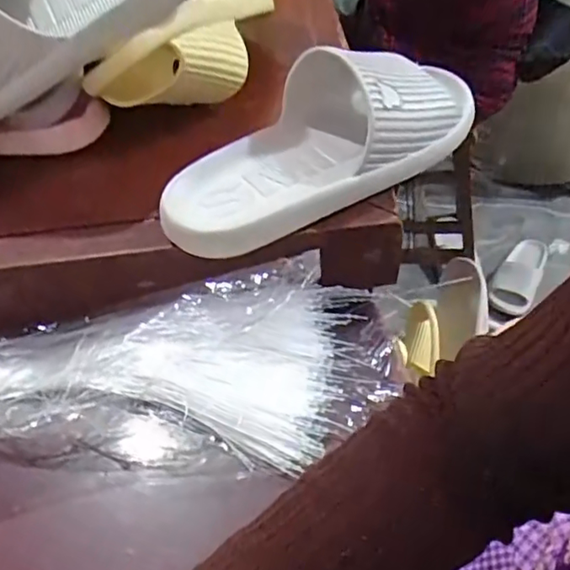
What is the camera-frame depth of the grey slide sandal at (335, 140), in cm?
42.1
